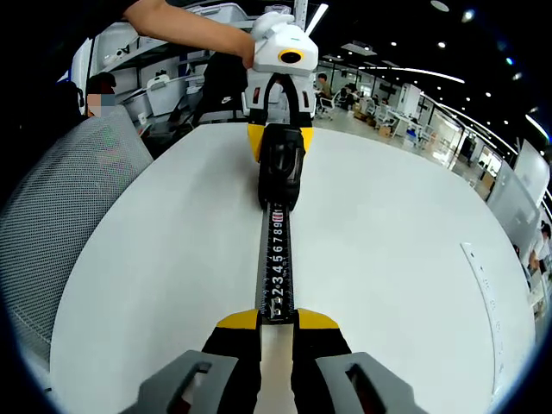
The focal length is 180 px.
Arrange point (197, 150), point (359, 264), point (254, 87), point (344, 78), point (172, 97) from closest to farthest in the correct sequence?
point (359, 264)
point (254, 87)
point (197, 150)
point (172, 97)
point (344, 78)

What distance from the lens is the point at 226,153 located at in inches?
12.08

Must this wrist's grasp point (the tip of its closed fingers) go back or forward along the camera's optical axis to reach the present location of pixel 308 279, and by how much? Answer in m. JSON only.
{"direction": "forward", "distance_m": 0.021}

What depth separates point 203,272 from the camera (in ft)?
0.46

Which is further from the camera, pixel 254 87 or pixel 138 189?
pixel 138 189

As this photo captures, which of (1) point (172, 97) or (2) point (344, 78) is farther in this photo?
(2) point (344, 78)

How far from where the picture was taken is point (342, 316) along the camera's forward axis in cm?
12.4

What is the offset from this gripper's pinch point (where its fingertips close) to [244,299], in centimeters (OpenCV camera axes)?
(-3.0, -0.1, 0.4)

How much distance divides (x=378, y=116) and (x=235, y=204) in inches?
187.58

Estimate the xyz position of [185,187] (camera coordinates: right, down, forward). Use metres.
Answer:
(-0.125, -0.045, 0.223)

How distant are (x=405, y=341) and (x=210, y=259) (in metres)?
0.19

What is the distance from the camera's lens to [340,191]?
247mm

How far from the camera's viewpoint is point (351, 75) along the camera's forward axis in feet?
12.37

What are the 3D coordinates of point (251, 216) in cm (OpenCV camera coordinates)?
(-2.9, -0.4, 19.4)

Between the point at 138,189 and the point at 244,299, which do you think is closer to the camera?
the point at 244,299

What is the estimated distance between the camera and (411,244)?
18.6cm

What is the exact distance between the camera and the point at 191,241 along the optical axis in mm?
162

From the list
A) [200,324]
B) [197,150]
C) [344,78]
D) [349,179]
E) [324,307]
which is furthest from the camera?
[344,78]

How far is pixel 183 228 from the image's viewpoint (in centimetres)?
17.2

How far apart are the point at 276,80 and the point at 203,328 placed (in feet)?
0.94

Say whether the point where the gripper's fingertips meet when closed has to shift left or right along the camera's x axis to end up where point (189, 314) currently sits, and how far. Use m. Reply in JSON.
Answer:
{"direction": "left", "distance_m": 0.071}

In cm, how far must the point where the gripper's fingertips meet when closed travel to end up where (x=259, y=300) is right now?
1.8

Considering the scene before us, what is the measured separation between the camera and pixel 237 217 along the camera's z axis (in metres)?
0.19

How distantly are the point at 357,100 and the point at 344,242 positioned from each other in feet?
17.95

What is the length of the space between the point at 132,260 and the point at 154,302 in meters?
0.06

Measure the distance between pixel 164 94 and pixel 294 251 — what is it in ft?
4.66

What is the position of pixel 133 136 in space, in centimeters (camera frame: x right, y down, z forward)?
(-29.1, -16.9, 25.2)
